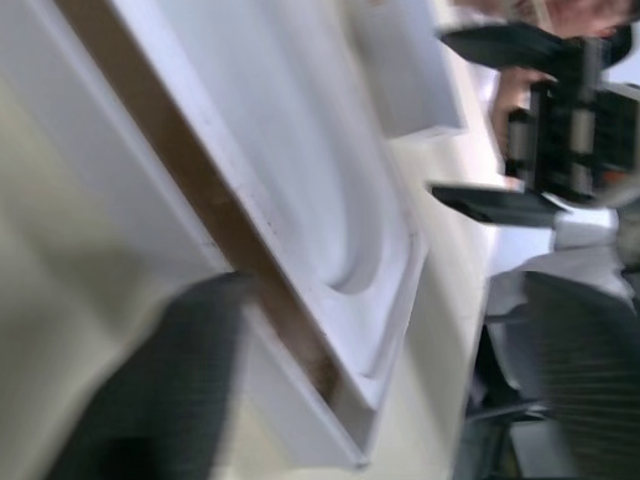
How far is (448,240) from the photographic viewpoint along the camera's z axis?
13.88 inches

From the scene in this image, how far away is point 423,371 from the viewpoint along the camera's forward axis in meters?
0.246

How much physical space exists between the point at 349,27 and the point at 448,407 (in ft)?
0.715

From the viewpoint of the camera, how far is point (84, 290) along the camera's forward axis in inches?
3.80

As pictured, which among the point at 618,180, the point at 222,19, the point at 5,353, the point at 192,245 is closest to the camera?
the point at 5,353

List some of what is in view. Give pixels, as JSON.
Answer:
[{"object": "white box", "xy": [209, 198]}]

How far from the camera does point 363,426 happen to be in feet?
0.451

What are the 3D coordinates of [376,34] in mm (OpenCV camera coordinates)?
(33, -121, 287)

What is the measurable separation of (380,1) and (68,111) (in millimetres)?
237

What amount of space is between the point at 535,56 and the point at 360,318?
0.516ft

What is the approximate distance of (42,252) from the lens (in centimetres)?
9.2

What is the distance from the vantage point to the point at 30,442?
82 mm

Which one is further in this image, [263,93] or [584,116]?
[584,116]

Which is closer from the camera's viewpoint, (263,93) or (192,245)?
(192,245)

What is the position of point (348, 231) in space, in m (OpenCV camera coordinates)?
(0.012, -0.003, 0.202)

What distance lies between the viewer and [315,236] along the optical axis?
0.181 m

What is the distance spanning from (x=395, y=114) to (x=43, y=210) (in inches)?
9.05

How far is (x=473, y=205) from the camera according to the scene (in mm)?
209
